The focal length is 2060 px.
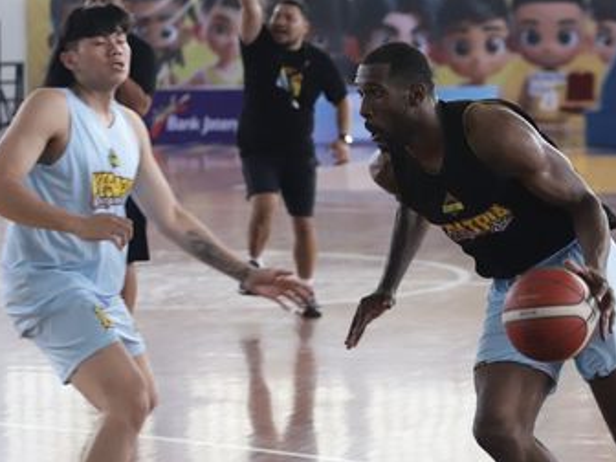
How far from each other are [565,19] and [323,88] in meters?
20.1

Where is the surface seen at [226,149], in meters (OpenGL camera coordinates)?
(-1.09, 1.09, -27.57)

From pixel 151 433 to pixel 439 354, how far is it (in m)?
2.29

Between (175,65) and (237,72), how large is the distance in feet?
3.60

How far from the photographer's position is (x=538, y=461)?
5.60 meters

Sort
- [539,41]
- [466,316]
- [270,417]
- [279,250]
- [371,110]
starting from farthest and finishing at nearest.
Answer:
[539,41], [279,250], [466,316], [270,417], [371,110]

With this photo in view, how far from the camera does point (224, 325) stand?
11686 mm

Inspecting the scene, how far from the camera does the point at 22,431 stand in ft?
28.4

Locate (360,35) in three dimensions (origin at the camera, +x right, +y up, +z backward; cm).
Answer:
(83, 308, -3259)

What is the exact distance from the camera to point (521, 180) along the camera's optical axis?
5491 millimetres

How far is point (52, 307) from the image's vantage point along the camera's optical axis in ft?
20.0

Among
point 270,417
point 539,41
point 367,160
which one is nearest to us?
point 270,417

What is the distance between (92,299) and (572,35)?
86.6 feet

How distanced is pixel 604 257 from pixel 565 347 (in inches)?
10.3

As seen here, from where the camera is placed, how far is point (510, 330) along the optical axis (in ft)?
18.3

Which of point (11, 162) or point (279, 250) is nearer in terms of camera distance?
point (11, 162)

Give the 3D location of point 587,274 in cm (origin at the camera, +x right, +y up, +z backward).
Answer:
(73, -11, -532)

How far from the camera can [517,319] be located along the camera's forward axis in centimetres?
553

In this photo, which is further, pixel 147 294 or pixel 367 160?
pixel 367 160

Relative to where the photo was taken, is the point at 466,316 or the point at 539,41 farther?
the point at 539,41

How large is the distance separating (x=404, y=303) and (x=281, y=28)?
5.96 ft

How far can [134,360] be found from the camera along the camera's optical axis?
6468mm

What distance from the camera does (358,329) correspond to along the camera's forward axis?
6180 mm
